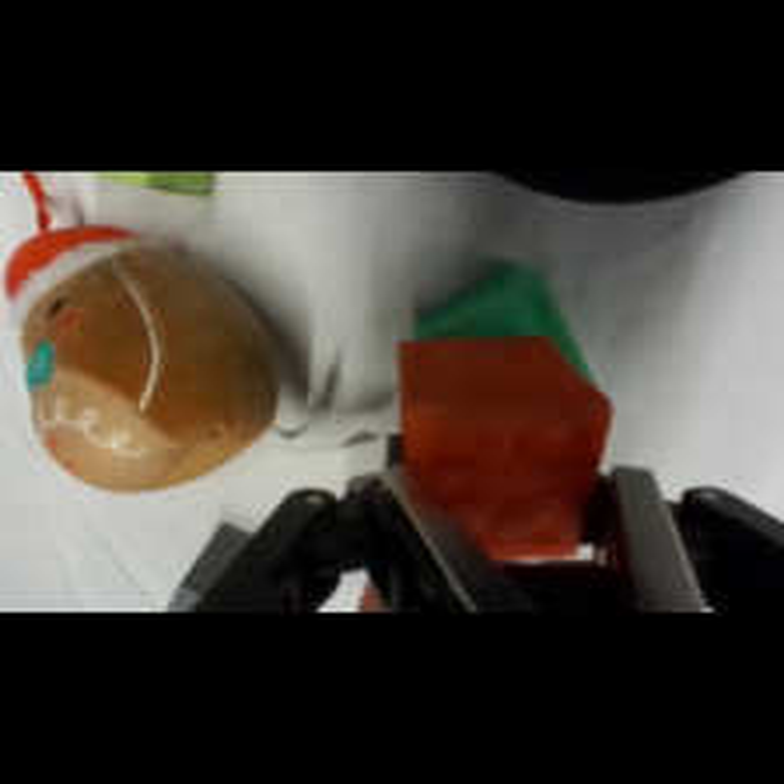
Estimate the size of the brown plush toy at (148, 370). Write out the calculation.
Real size ≈ 10.6 cm
Edges: (120, 231), (171, 485)
Size in pixels = √((171 - 120)² + (485 - 231)²) = 259 px
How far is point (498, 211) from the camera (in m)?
0.194
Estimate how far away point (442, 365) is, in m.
0.133
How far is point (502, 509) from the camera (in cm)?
12.1
